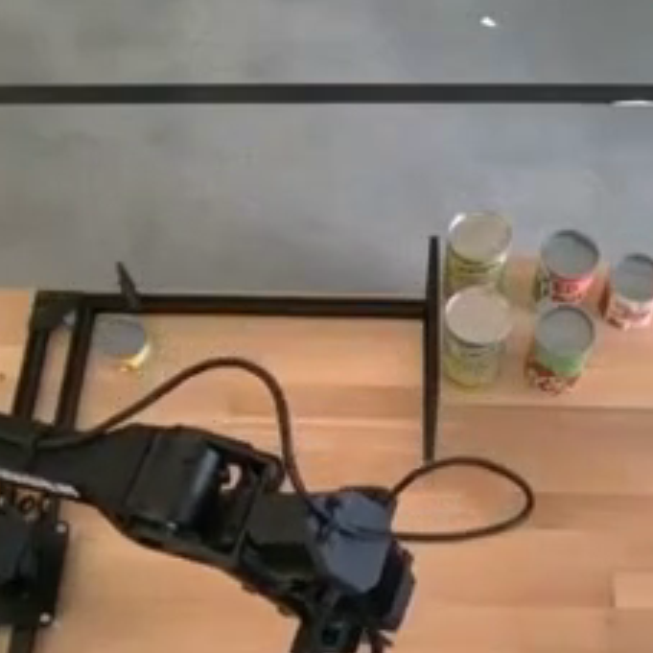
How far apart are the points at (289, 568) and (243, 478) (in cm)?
6.5
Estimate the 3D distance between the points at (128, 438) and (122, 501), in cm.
4.5
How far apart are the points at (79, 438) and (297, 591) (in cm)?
17.8
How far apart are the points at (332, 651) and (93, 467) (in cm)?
22.7
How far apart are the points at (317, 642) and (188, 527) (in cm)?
16.6
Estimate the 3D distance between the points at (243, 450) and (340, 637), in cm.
17.1
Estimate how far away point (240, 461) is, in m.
0.605
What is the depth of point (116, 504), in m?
0.562
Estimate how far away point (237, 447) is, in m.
0.594
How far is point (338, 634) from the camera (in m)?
0.671
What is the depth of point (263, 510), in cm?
57.5
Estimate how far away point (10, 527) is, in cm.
91.2
